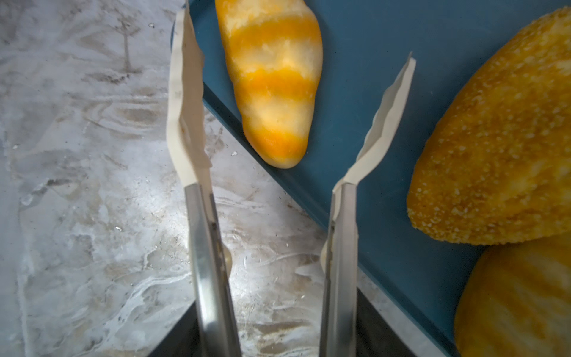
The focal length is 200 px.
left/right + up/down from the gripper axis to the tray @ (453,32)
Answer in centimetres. Right 12.8 centimetres, up 11.0 centimetres
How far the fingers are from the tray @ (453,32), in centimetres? ~20.3 centimetres
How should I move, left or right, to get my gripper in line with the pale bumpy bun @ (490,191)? Right
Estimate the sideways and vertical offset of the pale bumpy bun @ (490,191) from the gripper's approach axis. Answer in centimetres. Right 11.6 centimetres, up 3.2 centimetres
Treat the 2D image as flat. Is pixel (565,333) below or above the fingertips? Below
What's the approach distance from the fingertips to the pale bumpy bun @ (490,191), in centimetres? ~3.1 centimetres
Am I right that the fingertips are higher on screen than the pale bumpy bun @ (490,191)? No
